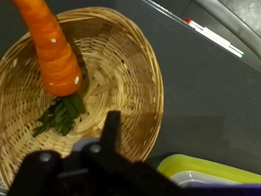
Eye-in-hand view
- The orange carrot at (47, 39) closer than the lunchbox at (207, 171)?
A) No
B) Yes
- B
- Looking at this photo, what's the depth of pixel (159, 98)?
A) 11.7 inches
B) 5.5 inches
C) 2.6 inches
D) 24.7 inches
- A
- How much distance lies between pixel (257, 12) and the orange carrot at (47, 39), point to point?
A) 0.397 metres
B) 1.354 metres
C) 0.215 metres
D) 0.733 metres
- B
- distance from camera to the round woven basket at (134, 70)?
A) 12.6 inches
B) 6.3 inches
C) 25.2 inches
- A
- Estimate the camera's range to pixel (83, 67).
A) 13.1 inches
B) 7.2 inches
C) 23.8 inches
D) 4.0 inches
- A
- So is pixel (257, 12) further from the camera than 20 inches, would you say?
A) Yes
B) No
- A
